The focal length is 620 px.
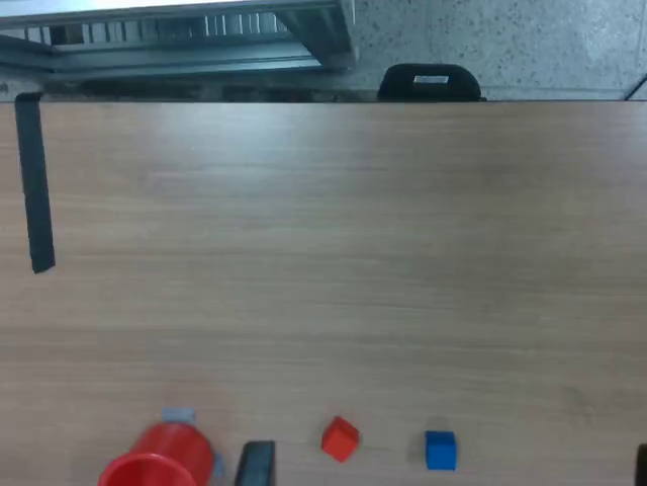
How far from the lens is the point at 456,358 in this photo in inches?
22.71

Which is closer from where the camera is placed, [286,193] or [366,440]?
[286,193]

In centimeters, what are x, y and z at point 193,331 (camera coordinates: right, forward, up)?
(-12.3, 59.1, -8.3)

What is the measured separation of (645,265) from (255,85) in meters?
0.822

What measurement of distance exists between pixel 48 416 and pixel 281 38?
720 mm

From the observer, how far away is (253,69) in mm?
1090

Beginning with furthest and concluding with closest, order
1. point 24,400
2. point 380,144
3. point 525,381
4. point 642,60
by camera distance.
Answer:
point 642,60 > point 24,400 > point 525,381 > point 380,144

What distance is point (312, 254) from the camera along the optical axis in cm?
56.7

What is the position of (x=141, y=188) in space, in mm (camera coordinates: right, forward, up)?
(-166, 566, 51)

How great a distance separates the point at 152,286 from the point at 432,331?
0.873 feet

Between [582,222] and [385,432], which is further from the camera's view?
[385,432]

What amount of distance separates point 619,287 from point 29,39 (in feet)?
3.223

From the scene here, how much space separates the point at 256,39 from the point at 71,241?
0.616 meters

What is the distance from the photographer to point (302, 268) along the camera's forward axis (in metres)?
0.570

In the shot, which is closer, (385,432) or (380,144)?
(380,144)

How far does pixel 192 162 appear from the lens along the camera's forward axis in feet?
1.829

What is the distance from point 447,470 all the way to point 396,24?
90.1cm

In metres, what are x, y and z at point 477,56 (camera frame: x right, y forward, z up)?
(0.306, 1.228, 0.372)

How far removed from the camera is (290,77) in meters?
1.223

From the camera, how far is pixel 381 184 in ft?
1.800

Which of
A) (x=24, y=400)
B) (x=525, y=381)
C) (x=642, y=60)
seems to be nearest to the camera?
(x=525, y=381)

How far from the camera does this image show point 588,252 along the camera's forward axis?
547 mm

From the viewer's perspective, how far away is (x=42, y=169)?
56.9 centimetres
